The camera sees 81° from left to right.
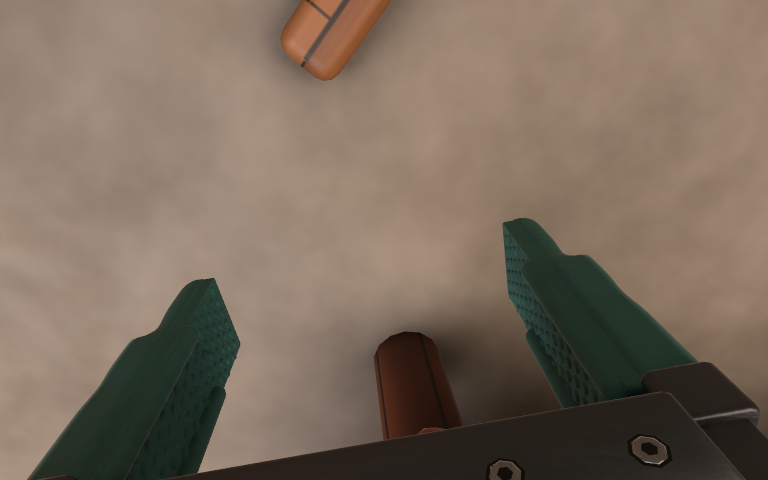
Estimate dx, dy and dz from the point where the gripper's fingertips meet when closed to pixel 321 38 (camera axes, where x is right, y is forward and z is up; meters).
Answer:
(-0.020, 0.039, 0.100)

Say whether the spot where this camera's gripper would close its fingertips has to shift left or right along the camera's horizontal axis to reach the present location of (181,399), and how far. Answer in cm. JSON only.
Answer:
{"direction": "left", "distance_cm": 4.5}

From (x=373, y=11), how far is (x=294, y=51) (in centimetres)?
3.7

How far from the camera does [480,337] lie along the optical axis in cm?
29.9

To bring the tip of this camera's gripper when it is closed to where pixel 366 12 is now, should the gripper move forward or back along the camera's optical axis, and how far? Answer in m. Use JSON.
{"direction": "forward", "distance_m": 0.037}

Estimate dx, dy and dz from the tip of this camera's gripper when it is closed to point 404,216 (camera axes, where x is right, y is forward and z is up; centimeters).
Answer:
(1.8, 10.6, 2.9)

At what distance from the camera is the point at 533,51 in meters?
0.229

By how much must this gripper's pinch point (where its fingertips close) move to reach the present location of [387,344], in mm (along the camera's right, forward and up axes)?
(9, 135, -51)

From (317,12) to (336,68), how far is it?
0.023m

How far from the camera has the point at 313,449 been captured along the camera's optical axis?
32.6 cm

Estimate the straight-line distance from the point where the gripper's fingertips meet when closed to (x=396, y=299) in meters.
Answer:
0.131

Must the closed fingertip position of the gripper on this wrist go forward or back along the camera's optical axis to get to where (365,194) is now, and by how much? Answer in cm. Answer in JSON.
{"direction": "forward", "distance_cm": 9.8}

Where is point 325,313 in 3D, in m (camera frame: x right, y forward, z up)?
(-0.036, 0.280, -0.045)

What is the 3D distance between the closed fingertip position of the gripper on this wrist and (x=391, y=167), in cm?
10.9

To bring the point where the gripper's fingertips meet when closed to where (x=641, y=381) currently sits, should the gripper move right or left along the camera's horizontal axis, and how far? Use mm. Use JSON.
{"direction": "right", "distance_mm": 50}

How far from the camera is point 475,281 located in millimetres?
281

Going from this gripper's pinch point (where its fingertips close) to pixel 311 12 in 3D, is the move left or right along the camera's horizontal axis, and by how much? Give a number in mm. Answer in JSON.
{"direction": "left", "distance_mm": 24}

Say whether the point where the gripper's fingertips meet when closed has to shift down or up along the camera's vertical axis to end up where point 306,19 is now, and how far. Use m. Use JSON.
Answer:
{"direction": "up", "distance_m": 0.107}

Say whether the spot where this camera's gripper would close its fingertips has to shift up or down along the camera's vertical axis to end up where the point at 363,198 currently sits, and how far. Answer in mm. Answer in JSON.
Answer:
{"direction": "up", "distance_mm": 38}
